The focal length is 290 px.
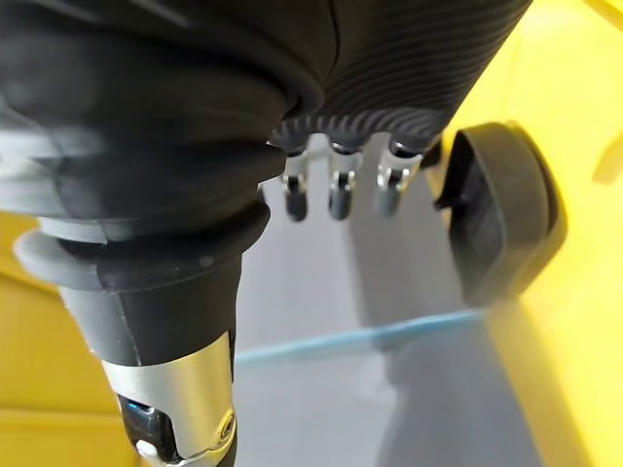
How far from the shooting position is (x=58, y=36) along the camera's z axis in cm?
3.4

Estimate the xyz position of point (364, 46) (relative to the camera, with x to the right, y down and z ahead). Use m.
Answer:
(0.014, -0.047, 0.068)

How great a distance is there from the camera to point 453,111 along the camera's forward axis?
0.097m

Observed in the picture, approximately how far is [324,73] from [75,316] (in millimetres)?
79

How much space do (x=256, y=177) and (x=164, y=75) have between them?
0.025 meters

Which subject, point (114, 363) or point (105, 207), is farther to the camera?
point (114, 363)

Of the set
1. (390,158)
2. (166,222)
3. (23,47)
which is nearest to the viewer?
(23,47)

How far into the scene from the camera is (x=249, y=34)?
0.147 ft

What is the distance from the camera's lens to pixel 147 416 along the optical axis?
8.3 centimetres

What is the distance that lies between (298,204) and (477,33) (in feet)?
0.421

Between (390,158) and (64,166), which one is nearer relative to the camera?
(64,166)

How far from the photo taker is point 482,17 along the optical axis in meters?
0.065

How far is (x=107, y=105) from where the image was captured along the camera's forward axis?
41mm

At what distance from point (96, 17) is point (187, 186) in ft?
0.080

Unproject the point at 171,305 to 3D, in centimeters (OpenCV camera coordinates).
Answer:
(-3.0, 1.3, 6.6)

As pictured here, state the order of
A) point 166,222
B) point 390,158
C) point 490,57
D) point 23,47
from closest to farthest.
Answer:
point 23,47, point 166,222, point 490,57, point 390,158

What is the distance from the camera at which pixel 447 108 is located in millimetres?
95

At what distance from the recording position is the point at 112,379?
0.252ft

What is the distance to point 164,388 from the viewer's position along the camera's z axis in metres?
0.079

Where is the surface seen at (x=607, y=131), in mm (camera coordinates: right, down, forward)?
(177, -68, 169)

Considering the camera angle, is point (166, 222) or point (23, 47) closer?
point (23, 47)

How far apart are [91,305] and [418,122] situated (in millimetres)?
108

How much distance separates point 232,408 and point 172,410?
23 millimetres
